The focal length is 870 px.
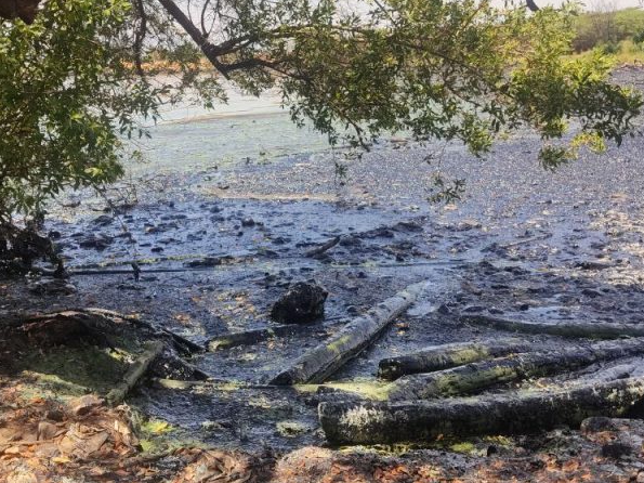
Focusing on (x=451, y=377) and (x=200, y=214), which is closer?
(x=451, y=377)

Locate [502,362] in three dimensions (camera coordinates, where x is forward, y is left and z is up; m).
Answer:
(6.99, -1.43, -0.96)

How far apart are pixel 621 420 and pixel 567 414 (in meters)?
0.33

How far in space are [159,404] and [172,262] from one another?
6149 mm

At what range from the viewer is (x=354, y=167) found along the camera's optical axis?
2160 cm

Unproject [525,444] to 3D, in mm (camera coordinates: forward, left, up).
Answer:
(5416, -1248, -1248)

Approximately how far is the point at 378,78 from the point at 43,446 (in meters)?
6.00

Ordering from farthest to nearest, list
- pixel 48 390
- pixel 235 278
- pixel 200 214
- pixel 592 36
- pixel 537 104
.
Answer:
pixel 592 36 → pixel 200 214 → pixel 235 278 → pixel 537 104 → pixel 48 390

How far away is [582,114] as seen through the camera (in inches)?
367

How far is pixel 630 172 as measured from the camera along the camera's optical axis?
61.0ft

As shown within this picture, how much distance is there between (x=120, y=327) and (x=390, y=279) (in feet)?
14.2

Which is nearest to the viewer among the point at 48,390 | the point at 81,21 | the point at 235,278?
the point at 48,390

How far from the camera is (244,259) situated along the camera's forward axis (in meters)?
12.5

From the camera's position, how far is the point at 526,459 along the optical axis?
5091mm

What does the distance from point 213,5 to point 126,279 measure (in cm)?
377

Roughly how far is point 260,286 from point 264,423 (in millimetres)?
5038

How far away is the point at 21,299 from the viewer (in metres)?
9.84

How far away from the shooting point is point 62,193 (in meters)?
17.9

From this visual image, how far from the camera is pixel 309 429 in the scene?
5.82 meters

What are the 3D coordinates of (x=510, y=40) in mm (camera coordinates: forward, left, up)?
(9617, -2056, 2198)

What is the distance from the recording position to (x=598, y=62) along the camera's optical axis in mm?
8990

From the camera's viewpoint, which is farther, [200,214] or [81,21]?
[200,214]

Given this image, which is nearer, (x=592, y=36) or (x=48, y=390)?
(x=48, y=390)
